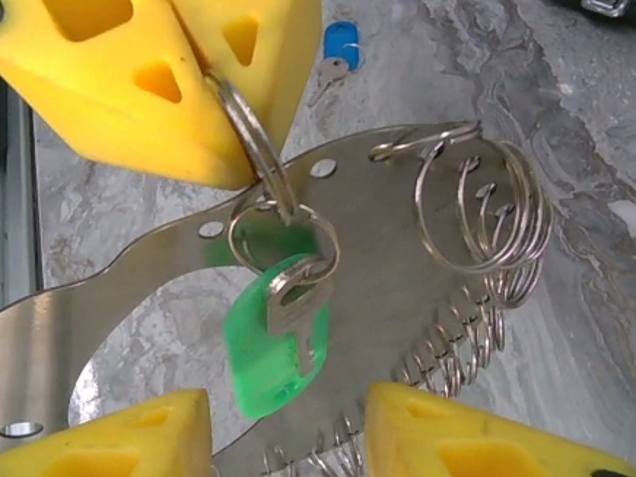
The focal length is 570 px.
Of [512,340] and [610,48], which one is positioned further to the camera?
[610,48]

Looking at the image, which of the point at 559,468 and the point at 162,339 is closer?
the point at 559,468

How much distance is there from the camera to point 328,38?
0.369 metres

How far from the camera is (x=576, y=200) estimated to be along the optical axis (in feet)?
0.983

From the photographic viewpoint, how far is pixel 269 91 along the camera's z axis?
76 mm

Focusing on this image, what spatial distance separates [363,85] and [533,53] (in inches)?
4.33

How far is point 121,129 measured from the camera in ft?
0.246

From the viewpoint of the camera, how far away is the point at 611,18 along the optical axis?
1.231ft

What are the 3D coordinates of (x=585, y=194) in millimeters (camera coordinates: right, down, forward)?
(138, -23, 301)

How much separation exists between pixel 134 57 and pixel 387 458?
62 mm

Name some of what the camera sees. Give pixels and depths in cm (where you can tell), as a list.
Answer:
- keyring (248, 139)
- tabletop (630, 213): 29.4 cm
- green key (269, 350)
- metal plate (150, 270)
- blue key (339, 41): 36.4 cm

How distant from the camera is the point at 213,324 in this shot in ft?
0.876

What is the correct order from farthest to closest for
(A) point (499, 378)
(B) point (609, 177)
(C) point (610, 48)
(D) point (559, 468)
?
(C) point (610, 48), (B) point (609, 177), (A) point (499, 378), (D) point (559, 468)

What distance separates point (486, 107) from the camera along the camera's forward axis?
33.6 centimetres

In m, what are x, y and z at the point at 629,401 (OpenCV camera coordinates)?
(0.128, 0.067, 0.246)

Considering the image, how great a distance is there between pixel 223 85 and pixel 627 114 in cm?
32.4

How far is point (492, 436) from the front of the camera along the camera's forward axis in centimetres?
7.5

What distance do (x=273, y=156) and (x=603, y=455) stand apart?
5.4cm
